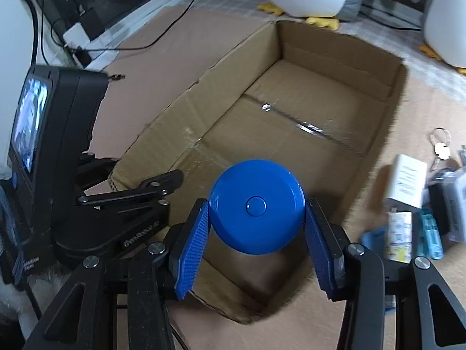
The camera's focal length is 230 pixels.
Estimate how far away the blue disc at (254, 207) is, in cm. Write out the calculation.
Physical size ≈ 4.7 cm
Edges: (209, 207), (304, 207)
Size in the image = 304 − 209 = 95 px
Distance = focal length × physical size / size in the image = 230 × 4.7 / 95 = 11.4 cm
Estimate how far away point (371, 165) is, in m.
0.158
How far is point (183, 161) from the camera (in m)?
0.234
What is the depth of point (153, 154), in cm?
20.4
